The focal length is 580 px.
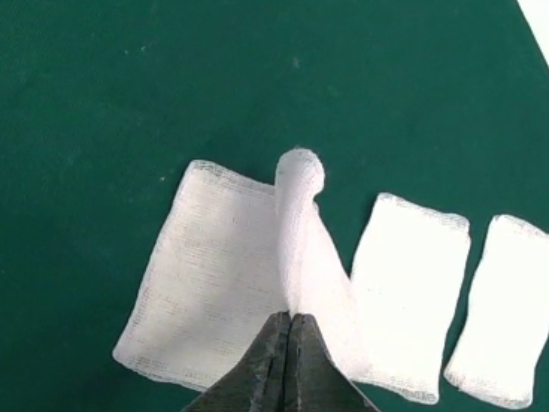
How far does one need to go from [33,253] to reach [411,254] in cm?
12.4

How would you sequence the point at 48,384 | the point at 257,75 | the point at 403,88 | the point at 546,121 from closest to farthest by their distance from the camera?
1. the point at 48,384
2. the point at 257,75
3. the point at 403,88
4. the point at 546,121

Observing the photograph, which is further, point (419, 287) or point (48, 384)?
point (419, 287)

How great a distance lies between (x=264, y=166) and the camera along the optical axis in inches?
7.40

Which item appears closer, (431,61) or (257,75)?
(257,75)

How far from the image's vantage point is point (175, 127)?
17.7 centimetres

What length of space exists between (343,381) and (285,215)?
0.263 ft

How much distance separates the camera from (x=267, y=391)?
0.304ft

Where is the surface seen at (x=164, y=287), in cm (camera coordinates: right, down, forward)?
(-3.2, 2.4, 17.7)

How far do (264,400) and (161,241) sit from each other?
0.310 feet

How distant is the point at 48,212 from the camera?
16.4 cm

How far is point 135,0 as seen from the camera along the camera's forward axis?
0.560 feet

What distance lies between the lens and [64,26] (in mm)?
164

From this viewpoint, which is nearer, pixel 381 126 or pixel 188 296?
pixel 188 296

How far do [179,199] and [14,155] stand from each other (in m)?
0.04

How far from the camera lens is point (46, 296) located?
16.5 cm

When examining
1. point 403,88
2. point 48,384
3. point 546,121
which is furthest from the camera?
point 546,121

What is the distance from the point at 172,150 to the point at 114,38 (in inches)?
1.37

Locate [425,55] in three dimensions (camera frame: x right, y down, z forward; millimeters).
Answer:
(56, -55, 210)

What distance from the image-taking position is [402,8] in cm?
20.6

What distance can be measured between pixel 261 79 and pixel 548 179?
0.13 m

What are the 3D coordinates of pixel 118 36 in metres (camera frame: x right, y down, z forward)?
(-0.044, -0.048, 0.169)

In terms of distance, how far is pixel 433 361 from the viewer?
0.21 metres
